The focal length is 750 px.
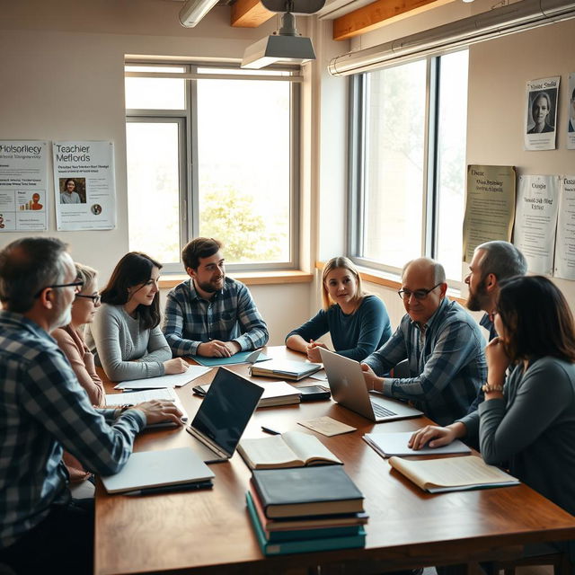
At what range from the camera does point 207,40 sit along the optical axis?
5.55 meters

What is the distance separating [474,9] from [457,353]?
215cm

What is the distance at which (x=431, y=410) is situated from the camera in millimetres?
2895

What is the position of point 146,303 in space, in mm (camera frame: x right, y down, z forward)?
(-663, 74, 3535)

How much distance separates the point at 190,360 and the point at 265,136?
293 cm

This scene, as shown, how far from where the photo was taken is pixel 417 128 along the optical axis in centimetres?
509

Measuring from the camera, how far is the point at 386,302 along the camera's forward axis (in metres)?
5.22

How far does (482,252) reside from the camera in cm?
307

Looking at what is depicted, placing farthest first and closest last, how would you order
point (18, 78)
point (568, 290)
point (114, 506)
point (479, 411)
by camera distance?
point (18, 78) > point (568, 290) > point (479, 411) > point (114, 506)

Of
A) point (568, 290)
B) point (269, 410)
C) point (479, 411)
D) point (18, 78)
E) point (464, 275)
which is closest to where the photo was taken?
point (479, 411)

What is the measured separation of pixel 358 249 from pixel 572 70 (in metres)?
2.82

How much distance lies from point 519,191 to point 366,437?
197cm

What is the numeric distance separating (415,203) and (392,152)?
53cm

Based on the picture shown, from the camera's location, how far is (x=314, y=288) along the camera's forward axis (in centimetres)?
602

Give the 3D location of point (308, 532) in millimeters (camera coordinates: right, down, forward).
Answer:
(47, 540, 1654)

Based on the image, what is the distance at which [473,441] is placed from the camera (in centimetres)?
265

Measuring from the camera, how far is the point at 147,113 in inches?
224

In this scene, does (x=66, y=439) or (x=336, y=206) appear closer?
(x=66, y=439)

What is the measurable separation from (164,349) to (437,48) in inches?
83.3

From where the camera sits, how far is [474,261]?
10.2 ft

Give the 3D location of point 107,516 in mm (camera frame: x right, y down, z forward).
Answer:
(-442, 561, 1838)

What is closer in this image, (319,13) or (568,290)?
(568,290)

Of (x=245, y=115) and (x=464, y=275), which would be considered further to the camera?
(x=245, y=115)
